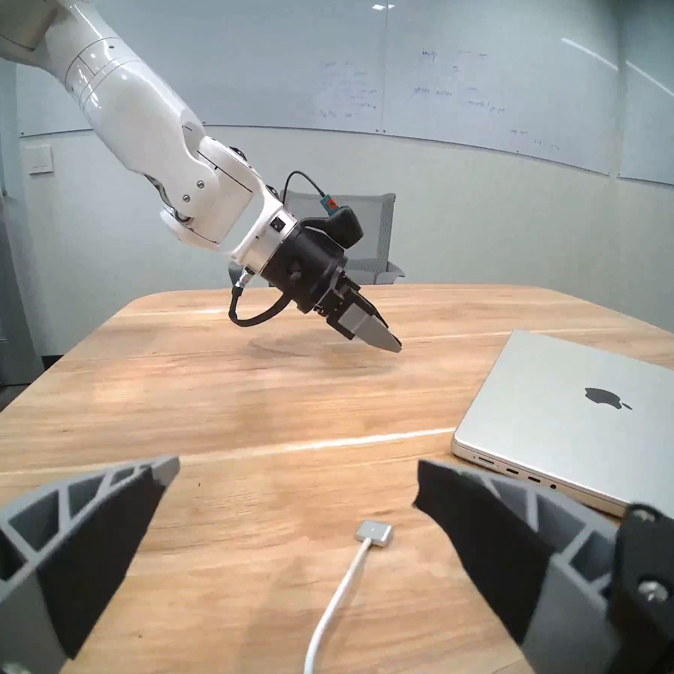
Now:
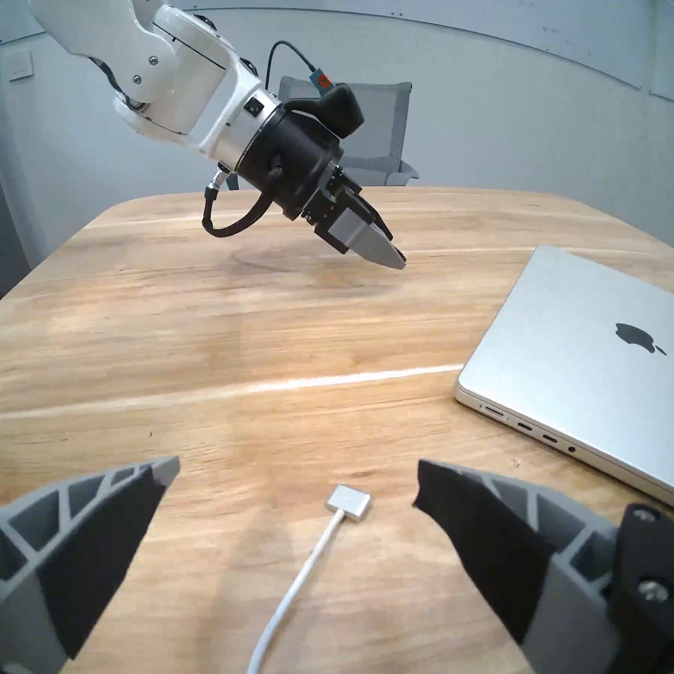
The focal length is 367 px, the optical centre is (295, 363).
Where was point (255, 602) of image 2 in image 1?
[305, 612]
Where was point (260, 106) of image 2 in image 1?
[283, 223]
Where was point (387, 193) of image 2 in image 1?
[378, 290]
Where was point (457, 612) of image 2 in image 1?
[474, 613]
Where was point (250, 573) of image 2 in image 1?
[298, 589]
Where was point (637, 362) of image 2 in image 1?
[607, 416]
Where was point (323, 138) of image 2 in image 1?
[331, 248]
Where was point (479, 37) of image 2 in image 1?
[453, 146]
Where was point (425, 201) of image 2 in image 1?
[412, 296]
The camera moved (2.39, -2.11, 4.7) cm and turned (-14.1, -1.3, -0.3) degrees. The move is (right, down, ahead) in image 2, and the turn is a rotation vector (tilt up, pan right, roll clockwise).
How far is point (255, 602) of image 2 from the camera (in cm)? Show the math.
Same point in image 1: (305, 612)
Lens distortion: too large to triangulate
Depth by eye ≈ 13.6 cm
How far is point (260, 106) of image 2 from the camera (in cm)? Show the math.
Same point in image 1: (283, 223)
Lens distortion: too large to triangulate
Depth by eye ≈ 27.2 cm
